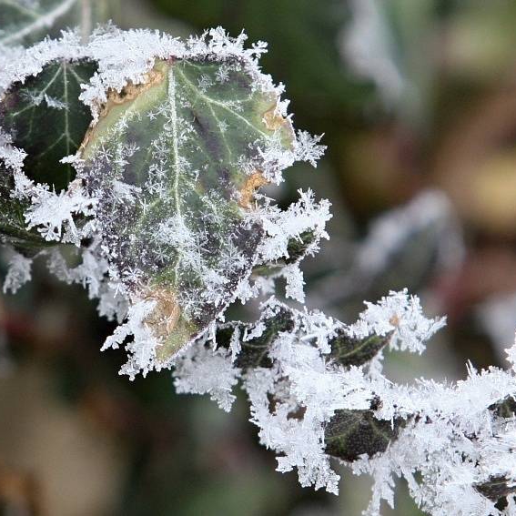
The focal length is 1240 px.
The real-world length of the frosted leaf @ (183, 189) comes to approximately 4.6 cm.
